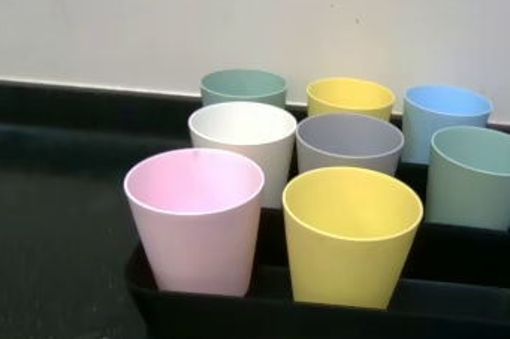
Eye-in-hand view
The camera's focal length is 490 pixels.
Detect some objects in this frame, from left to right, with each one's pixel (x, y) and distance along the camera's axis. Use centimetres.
- pink cup: [196, 212]; 30.2 cm
- green cup: [232, 84]; 43.7 cm
- white cup: [263, 133]; 36.8 cm
- gray cup: [326, 139]; 36.5 cm
- yellow cup: [340, 94]; 43.6 cm
- yellow cup: [350, 232]; 30.0 cm
- blue cup: [428, 109]; 39.6 cm

